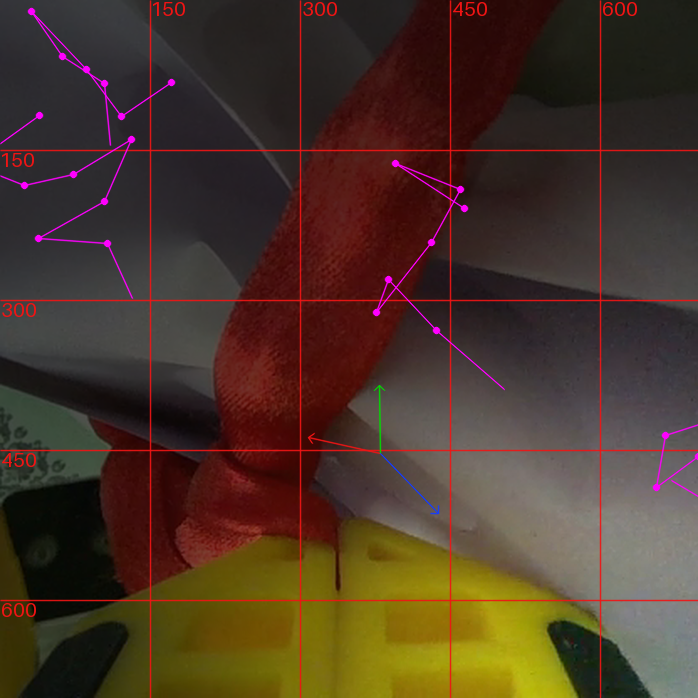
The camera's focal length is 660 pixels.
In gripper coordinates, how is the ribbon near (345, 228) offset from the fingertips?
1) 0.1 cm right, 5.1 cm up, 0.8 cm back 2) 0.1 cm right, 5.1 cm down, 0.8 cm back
1) 0.1 cm right, 5.1 cm up, 0.8 cm back

